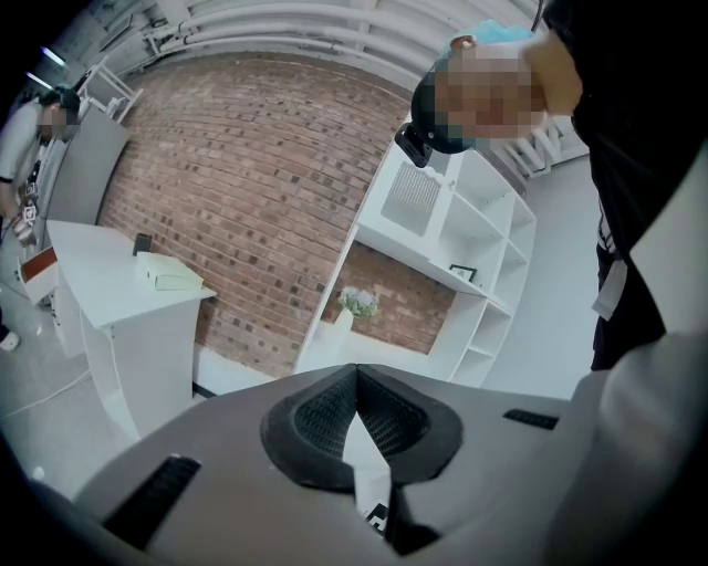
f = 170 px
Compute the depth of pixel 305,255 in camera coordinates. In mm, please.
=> About 798mm from the camera.
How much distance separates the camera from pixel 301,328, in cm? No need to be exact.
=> Maybe 83cm.
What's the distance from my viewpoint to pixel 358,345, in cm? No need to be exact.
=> Depth: 79cm.
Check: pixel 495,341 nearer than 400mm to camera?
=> No
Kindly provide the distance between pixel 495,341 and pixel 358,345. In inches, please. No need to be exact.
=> Just about 31in.
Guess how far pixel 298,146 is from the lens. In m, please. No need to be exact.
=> It's 0.72m away.
